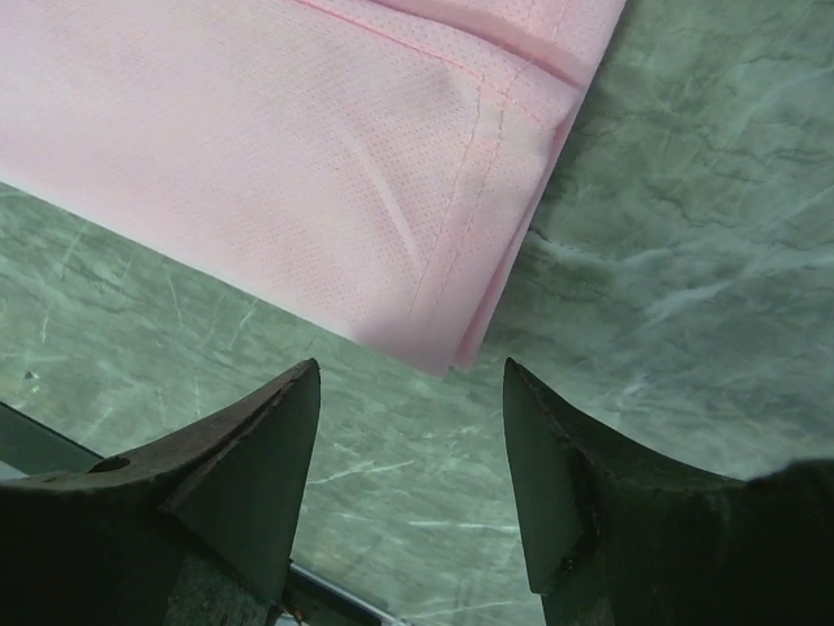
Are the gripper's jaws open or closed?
Open
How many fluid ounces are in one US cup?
8 fluid ounces
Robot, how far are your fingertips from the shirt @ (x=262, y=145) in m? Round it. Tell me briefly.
Measured at the fingertips, my distance to the shirt @ (x=262, y=145) is 0.07 metres.
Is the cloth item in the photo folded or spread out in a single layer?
Folded
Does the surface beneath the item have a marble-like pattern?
Yes, it does
